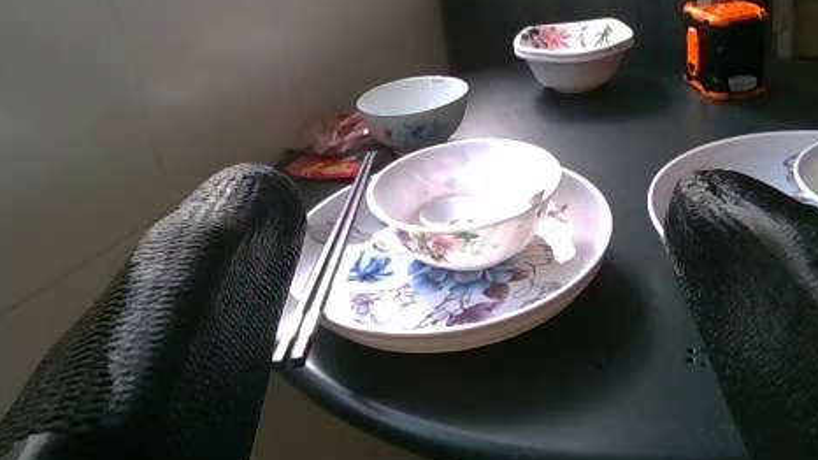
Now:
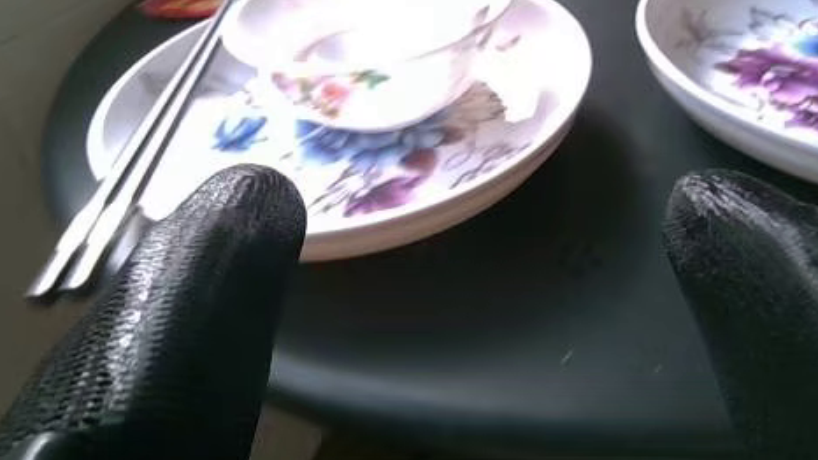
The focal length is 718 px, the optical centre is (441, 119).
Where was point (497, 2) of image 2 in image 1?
[549, 187]
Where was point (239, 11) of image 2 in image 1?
[374, 184]
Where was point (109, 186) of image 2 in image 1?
[304, 302]
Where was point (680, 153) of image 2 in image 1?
[676, 291]
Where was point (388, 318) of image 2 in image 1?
[477, 393]
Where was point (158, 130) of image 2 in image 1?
[328, 268]
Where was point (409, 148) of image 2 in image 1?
[489, 283]
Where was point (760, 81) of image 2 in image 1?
hidden
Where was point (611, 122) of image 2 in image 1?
[631, 268]
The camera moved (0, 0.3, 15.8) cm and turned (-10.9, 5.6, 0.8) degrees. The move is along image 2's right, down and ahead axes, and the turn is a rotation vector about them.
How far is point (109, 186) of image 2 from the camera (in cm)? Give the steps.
Match in image 1: (304, 302)
Lens distortion: small
Without the rotation = (304, 302) rotated by (10.9, -5.6, -0.8) degrees = (236, 166)
Disparity in x = 236 - 109 = 127 px
Pixels from centre = 236 - 441 = -205 px
Depth = (focal length * move right - pixels from centre * move ahead) / disparity = (718 * 0 - (-205) * 15.8) / 127 = (0 - (-3239)) / 127 = 3239 / 127 = 25.5 cm
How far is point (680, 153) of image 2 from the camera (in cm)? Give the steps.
Match in image 1: (676, 291)
Lens distortion: small
Without the rotation = (676, 291) rotated by (10.9, -5.6, -0.8) degrees = (597, 146)
Disparity in x = 597 - 680 = -83 px
Pixels from centre = 597 - 441 = 156 px
Depth = (focal length * move right - pixels from centre * move ahead) / disparity = (718 * 0 - 156 * 15.8) / (-83) = (0 - 2464.8) / (-83) = -2464.8 / (-83) = 29.7 cm
